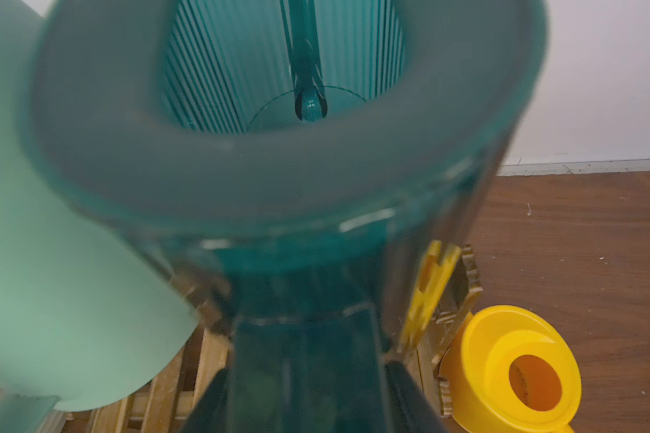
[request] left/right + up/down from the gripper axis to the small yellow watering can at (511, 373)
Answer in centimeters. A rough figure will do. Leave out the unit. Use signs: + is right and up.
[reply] +19, -20
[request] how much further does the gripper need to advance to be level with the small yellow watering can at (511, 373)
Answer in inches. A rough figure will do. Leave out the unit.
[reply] 6
